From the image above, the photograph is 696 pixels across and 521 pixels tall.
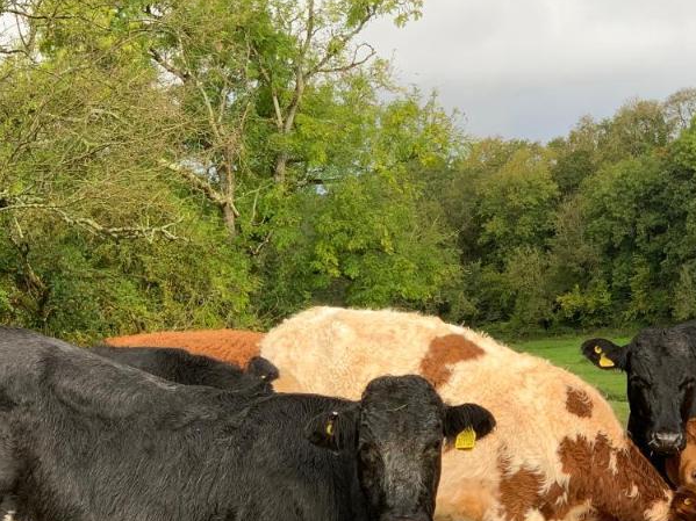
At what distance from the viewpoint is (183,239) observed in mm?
27123

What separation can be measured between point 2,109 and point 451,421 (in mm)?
19867

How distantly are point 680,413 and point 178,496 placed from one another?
15.7 ft

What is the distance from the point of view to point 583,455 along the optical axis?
23.4 feet

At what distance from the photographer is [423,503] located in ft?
16.8

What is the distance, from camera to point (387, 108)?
46234mm

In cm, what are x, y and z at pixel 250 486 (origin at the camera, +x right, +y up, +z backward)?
(-49, -114, -531)

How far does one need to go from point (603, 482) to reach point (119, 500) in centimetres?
343

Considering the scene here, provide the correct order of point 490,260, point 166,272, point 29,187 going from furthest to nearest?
point 490,260 → point 166,272 → point 29,187

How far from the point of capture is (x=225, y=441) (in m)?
5.47

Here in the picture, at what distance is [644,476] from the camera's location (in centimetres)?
724

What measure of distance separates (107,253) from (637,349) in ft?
72.8

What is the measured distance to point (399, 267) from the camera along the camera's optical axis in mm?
45459

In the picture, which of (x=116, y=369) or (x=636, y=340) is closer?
(x=116, y=369)

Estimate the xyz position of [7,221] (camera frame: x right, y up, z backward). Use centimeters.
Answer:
(-734, 84, -2323)

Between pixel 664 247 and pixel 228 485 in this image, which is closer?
pixel 228 485

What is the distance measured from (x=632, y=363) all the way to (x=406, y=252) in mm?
37787

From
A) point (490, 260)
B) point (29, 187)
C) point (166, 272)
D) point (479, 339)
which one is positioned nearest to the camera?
point (479, 339)

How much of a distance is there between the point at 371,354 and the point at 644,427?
8.78 feet

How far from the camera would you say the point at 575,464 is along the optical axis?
7.06 metres

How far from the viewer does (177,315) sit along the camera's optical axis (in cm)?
3003

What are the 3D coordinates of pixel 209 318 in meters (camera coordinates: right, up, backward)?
(-3.96, -1.68, -30.52)

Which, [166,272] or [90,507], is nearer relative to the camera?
[90,507]
